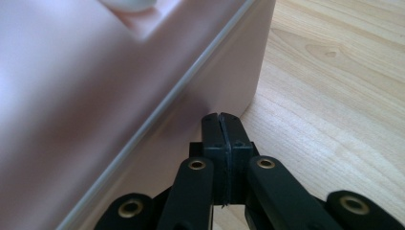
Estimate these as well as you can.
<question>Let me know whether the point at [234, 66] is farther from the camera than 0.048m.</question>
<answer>yes</answer>
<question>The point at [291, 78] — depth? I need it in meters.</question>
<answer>0.192</answer>
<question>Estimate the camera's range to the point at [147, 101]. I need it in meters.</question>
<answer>0.080</answer>
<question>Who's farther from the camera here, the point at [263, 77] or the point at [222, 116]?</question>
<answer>point at [263, 77]</answer>
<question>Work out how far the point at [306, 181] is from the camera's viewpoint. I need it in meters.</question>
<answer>0.160</answer>
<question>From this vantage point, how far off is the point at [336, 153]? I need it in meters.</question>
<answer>0.163</answer>
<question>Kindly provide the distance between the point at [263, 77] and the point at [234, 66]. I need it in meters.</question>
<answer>0.109</answer>
